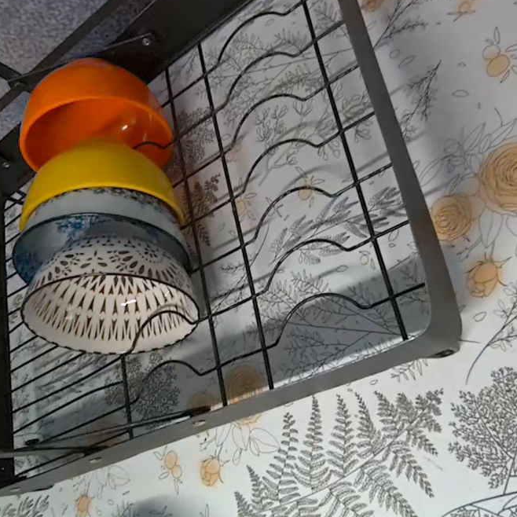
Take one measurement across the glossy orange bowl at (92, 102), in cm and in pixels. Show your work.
Actual size ≈ 9.3 cm
Edge pixels: (24, 115), (161, 111)
Apparent size = sqrt((161 - 24)^2 + (115 - 111)^2) = 137 px
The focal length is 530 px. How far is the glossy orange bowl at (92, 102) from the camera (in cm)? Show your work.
Distance = focal length * actual size / apparent size = 530 * 9.3 / 137 = 36.0 cm
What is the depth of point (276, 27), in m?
0.393
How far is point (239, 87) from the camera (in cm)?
40.7
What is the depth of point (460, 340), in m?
0.299
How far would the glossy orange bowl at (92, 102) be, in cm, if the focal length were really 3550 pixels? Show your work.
Distance = focal length * actual size / apparent size = 3550 * 9.3 / 137 = 241.0 cm
